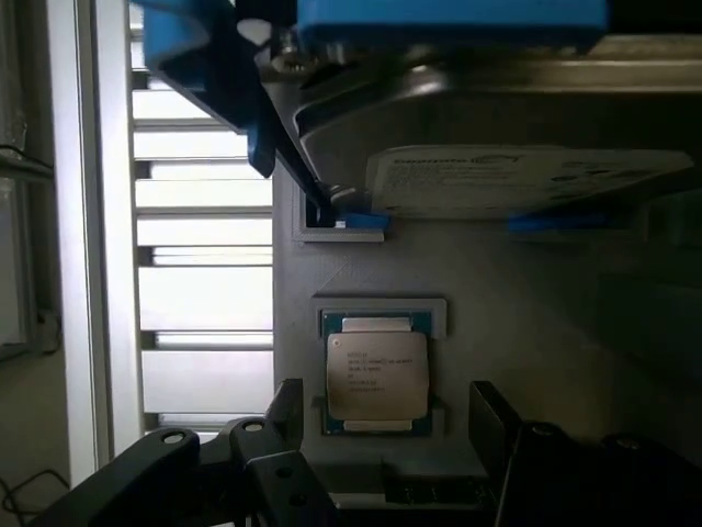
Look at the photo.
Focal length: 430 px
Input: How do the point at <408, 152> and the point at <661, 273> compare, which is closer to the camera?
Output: The point at <408, 152>, it seems.
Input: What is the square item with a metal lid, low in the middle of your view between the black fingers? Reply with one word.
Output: CPU
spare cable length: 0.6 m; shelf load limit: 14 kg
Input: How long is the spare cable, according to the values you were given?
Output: 0.6 m
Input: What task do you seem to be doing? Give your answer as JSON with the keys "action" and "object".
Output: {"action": "picking up or placing", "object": "computer processor"}
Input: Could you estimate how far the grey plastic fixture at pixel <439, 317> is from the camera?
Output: Looks like 18.1 cm.
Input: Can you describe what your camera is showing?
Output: Black gripper fingers are on either side of a processor sitting in a grey fixture, with a labelled hard drive and blue parts above it and bright slatted panels to the left.
